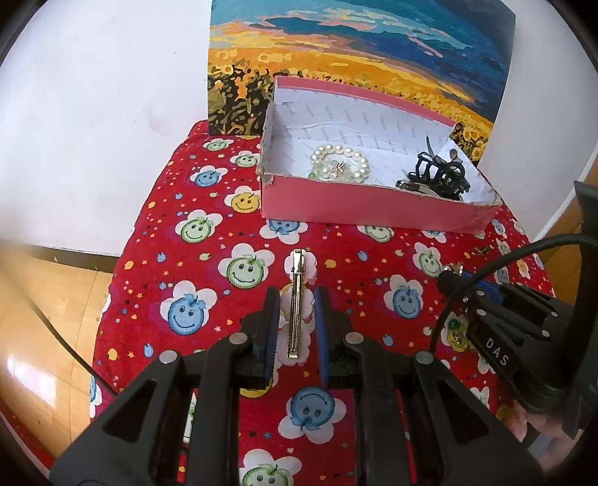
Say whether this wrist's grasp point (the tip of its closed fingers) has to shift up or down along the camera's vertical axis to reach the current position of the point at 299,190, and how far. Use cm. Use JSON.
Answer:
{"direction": "up", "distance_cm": 7.1}

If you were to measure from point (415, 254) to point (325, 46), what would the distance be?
0.878 ft

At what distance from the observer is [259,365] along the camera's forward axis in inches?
2.64

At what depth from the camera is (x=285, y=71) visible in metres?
0.236

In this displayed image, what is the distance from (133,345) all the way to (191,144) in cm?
25.7

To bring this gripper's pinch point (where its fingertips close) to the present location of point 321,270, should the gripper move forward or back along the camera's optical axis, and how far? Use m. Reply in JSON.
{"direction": "forward", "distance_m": 0.039}

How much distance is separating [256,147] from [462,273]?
0.875 feet

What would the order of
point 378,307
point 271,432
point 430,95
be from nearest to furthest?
point 271,432 < point 378,307 < point 430,95

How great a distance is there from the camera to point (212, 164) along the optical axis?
0.790 ft

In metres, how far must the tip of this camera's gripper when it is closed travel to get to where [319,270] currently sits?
0.044

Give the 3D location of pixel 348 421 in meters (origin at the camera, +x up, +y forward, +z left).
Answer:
(-0.110, 0.103, -0.032)

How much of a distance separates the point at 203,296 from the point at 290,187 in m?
0.100

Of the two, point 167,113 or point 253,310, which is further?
point 167,113

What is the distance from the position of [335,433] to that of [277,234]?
153 millimetres

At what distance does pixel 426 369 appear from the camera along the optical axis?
57mm

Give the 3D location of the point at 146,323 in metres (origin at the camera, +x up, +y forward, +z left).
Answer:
(-0.057, 0.124, 0.101)

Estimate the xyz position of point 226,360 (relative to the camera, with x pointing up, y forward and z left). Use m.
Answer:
(-0.039, 0.063, 0.022)

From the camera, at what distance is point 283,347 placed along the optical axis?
129mm

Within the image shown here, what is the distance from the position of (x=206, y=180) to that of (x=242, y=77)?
0.150 meters

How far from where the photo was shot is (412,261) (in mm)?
185

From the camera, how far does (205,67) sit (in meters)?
0.253

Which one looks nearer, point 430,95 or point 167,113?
point 430,95

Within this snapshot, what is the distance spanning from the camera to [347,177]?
0.229m

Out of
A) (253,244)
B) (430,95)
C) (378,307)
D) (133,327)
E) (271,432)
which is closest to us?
(271,432)

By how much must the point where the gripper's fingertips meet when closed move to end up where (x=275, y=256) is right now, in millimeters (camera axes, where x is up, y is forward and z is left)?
(21, 42, 15)

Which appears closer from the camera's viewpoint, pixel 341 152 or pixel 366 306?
pixel 366 306

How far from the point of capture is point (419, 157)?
24.9cm
